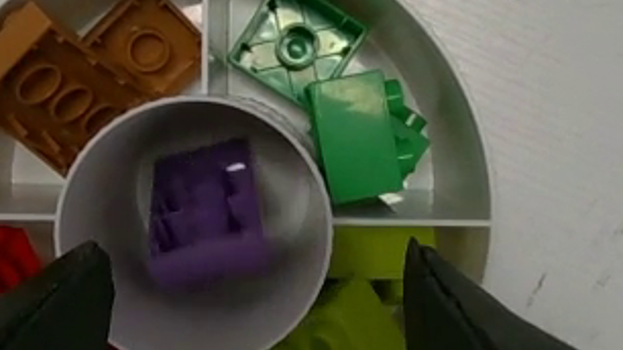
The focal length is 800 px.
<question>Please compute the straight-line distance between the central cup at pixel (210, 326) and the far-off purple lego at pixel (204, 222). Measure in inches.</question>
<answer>about 1.0 in</answer>
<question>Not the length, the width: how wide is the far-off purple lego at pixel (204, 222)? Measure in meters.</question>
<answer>about 0.028 m</answer>
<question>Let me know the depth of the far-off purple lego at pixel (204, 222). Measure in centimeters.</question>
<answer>about 20.0 cm</answer>
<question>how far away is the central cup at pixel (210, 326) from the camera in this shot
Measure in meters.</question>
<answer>about 0.194 m</answer>
